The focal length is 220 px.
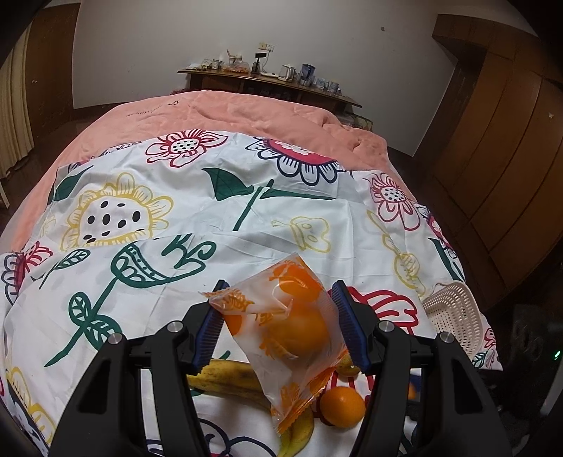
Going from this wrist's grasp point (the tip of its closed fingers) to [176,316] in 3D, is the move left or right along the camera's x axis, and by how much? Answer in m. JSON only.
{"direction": "left", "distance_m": 0.085}

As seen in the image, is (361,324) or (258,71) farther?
(258,71)

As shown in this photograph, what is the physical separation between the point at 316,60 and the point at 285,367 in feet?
9.32

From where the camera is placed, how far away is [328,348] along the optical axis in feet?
0.30

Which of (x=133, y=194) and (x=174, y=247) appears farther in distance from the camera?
(x=133, y=194)

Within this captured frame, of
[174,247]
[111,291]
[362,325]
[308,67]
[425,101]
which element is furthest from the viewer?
[425,101]

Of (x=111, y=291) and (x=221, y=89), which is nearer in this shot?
(x=111, y=291)

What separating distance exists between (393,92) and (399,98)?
139mm

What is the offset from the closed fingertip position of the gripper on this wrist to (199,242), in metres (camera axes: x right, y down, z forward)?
(-0.090, -0.022, 0.103)

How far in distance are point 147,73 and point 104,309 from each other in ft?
10.14

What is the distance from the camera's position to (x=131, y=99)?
6.660ft

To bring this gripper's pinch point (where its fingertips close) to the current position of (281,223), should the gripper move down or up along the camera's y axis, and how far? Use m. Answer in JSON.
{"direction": "up", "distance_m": 0.045}

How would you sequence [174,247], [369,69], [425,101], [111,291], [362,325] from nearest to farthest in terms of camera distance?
[362,325] < [111,291] < [174,247] < [369,69] < [425,101]

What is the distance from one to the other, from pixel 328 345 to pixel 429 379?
0.05 metres

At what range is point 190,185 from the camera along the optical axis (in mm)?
398

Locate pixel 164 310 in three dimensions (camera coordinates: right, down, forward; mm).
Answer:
(-95, 66, 153)

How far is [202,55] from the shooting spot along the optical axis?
5.930 feet

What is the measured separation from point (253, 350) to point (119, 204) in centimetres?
40.3

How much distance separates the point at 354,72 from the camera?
2.04 metres

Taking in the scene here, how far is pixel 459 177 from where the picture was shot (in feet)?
4.99

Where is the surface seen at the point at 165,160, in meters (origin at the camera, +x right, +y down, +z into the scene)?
(-0.251, -0.155, 0.415)

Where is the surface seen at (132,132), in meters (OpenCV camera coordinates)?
(-0.551, -0.370, 0.616)

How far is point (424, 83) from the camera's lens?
2.00m

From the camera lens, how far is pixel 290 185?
1.317 ft

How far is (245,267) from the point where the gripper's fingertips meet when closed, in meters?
0.11

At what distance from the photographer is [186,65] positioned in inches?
73.74

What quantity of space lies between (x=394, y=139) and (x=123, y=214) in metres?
3.43
